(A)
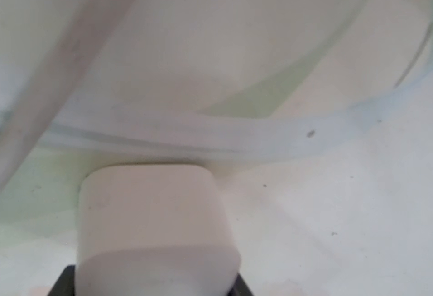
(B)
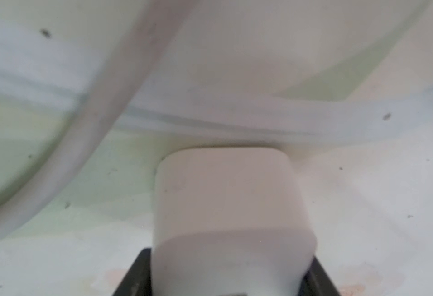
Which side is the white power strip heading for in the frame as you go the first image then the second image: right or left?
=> Right
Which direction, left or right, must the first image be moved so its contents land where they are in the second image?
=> Right
